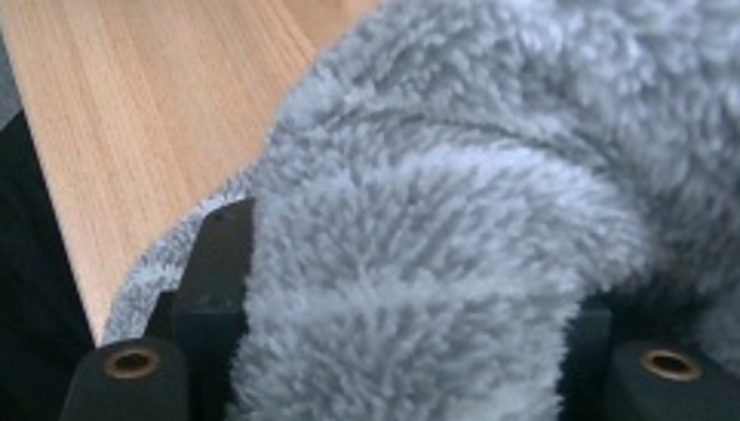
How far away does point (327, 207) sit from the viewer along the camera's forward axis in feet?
0.242

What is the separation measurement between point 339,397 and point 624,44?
4.6 centimetres

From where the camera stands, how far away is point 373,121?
7.4cm

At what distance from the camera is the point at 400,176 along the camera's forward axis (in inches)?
2.82

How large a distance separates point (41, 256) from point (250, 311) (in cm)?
22.7

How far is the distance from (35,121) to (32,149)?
104mm

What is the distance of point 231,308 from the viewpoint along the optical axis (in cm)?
7.4

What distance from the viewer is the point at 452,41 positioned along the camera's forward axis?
7.2 centimetres

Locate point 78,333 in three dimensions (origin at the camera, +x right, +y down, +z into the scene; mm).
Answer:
(-116, 49, 253)

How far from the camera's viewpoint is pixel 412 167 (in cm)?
7.2

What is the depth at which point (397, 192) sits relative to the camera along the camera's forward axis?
71 millimetres

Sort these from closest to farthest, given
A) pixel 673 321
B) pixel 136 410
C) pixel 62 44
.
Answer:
pixel 136 410 < pixel 673 321 < pixel 62 44

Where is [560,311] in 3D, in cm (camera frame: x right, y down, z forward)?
(1.9, 1.0, 7.1)

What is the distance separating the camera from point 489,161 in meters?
0.071

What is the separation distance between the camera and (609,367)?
7.3cm

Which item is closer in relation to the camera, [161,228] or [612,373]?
[612,373]

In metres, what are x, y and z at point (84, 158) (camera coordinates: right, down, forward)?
(-0.083, -0.015, 0.186)

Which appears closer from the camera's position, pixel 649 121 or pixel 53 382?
pixel 649 121

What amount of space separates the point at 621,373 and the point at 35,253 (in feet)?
0.840

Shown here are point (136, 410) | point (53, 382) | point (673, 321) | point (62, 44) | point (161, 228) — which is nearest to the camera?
point (136, 410)

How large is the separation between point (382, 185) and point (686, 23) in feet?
0.110

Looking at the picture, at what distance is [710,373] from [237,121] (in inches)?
5.59

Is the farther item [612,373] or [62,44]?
[62,44]
